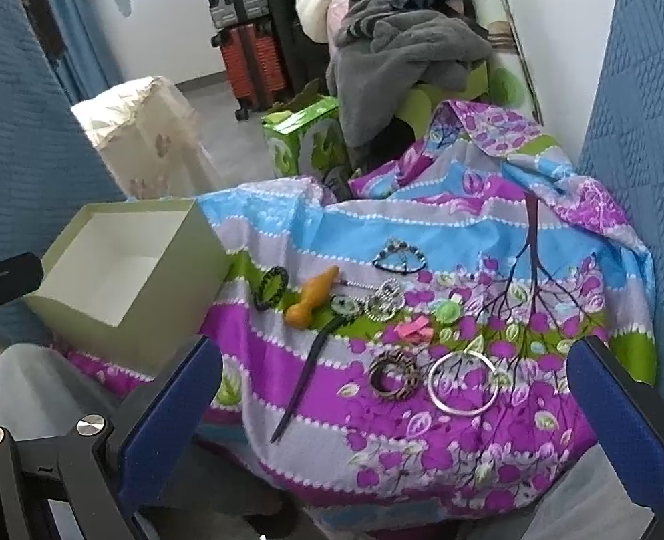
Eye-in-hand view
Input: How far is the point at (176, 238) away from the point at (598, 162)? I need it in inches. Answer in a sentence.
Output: The point at (598, 162) lies at a distance from the point at (176, 238) of about 18.8 in.
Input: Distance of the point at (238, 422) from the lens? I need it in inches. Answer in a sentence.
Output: The point at (238, 422) appears at a camera distance of 16.1 in.
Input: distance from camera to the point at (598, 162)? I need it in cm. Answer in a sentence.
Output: Along the camera's viewing axis, the point at (598, 162) is 38.8 cm out.
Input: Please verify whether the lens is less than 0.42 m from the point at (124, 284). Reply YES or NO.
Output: NO
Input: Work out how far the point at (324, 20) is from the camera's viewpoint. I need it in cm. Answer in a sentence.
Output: The distance from the camera to the point at (324, 20) is 108.2 cm.
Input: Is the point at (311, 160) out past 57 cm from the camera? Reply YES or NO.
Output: YES
